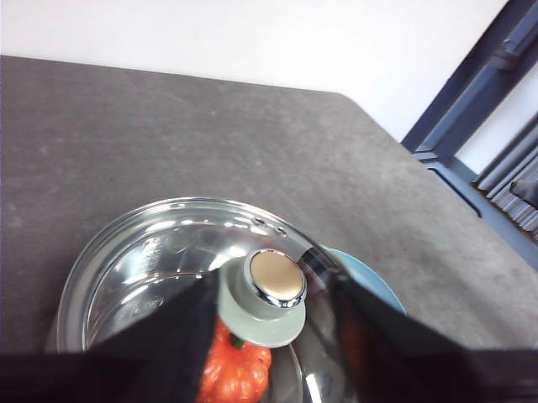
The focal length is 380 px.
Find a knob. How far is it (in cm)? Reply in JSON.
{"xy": [271, 286], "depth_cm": 23.7}
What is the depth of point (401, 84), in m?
1.26
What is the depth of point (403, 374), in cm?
7.7
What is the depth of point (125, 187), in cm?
50.3
